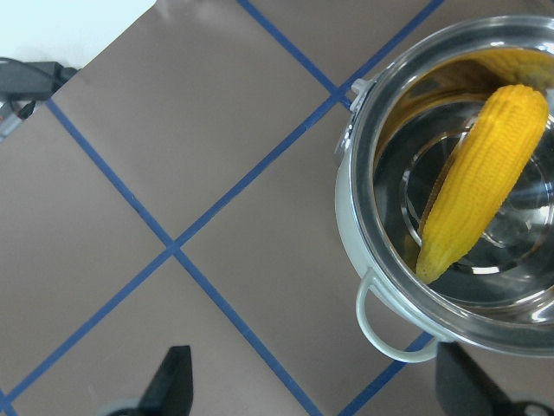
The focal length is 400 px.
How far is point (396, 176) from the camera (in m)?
0.367
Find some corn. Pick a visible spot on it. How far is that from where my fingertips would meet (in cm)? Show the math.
Where the fingertips would meet: at (310, 353), depth ≈ 16.0 cm
Corn: at (495, 152), depth ≈ 31.8 cm
Ahead = object depth − fingertip depth = 31.8 − 16.0 = 15.8 cm
Right of the fingertips ≈ 15.9 cm
Down from the fingertips ≈ -10.2 cm
Straight-line distance = √(ahead² + right² + down²) = √(15.8² + 15.9² + (-10.2)²) = 24.6 cm
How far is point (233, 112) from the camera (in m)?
0.445
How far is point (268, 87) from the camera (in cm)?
44.5
